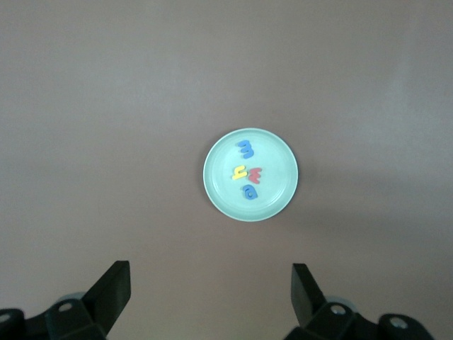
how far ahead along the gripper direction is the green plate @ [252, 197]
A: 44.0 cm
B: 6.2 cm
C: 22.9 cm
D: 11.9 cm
A: 44.0 cm

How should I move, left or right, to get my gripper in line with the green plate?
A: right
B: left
A: right

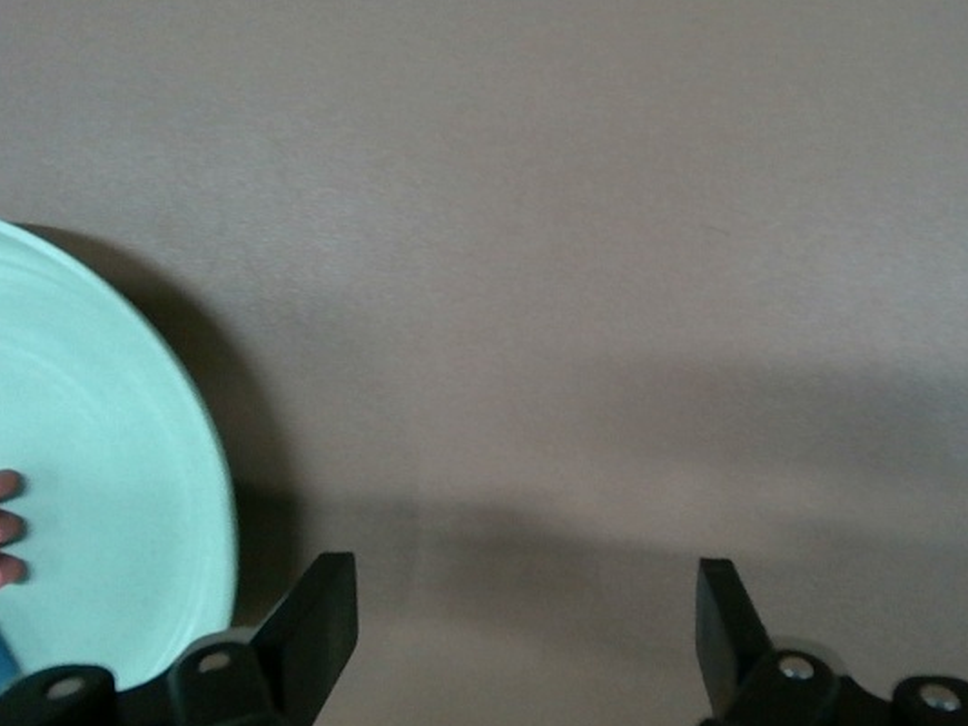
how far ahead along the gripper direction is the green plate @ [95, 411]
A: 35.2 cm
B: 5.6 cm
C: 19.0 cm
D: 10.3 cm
B: 5.6 cm

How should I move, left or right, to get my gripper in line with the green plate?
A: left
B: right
A: left

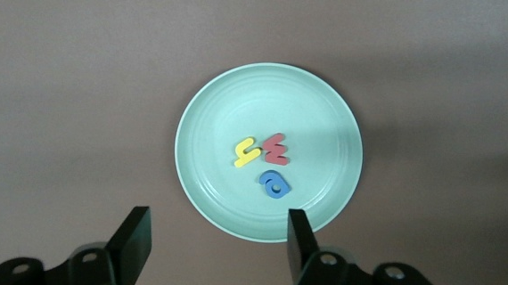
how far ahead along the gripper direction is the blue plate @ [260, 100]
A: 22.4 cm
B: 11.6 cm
A: 22.4 cm

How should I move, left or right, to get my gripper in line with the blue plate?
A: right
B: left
A: right

